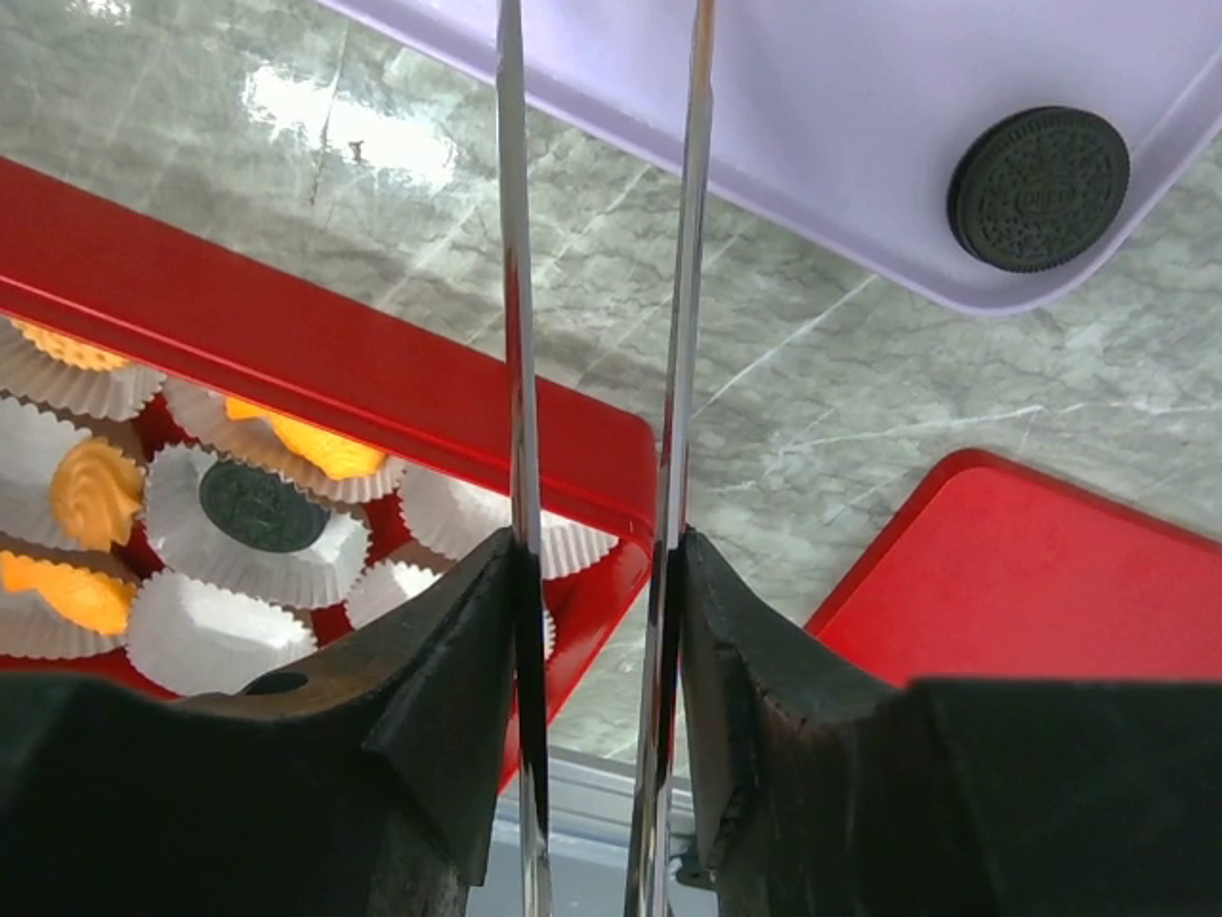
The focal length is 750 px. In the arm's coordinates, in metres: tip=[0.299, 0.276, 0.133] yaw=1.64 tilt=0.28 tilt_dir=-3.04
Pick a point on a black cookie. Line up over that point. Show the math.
Black cookie: pixel (1041, 182)
Going straight down, the gripper lands at: (615, 307)
Gap right in the image ≈ 0.120 m
Gap up in the image ≈ 0.045 m
Image right, in the arm's axes = (cos(yaw), sin(yaw)) = (cos(1.64), sin(1.64)) = (-0.069, 0.998)
Image up, in the arm's axes = (-sin(yaw), cos(yaw)) = (-0.998, -0.069)
Move = gap right · image right + gap up · image up = 0.120 · (-0.069, 0.998) + 0.045 · (-0.998, -0.069) = (-0.053, 0.117) m
New position = tip + move = (0.299, 0.276) + (-0.053, 0.117) = (0.246, 0.393) m
Distance to move = √((-0.053)² + 0.117²) = 0.128 m
Lined up before the move (within 0.02 m)? 0.128 ≥ 0.02, so no
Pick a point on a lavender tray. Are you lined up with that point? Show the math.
Lavender tray: pixel (854, 104)
Going straight down, the gripper lands at: (615, 307)
Gap right in the image ≈ 0.067 m
Gap up in the image ≈ 0.062 m
Image right, in the arm's axes = (cos(yaw), sin(yaw)) = (cos(1.64), sin(1.64)) = (-0.069, 0.998)
Image up, in the arm's axes = (-sin(yaw), cos(yaw)) = (-0.998, -0.069)
Move = gap right · image right + gap up · image up = 0.067 · (-0.069, 0.998) + 0.062 · (-0.998, -0.069) = (-0.066, 0.063) m
New position = tip + move = (0.299, 0.276) + (-0.066, 0.063) = (0.233, 0.339) m
Distance to move = √((-0.066)² + 0.063²) = 0.091 m
Lined up (within 0.02 m)? 0.091 ≥ 0.02, so no
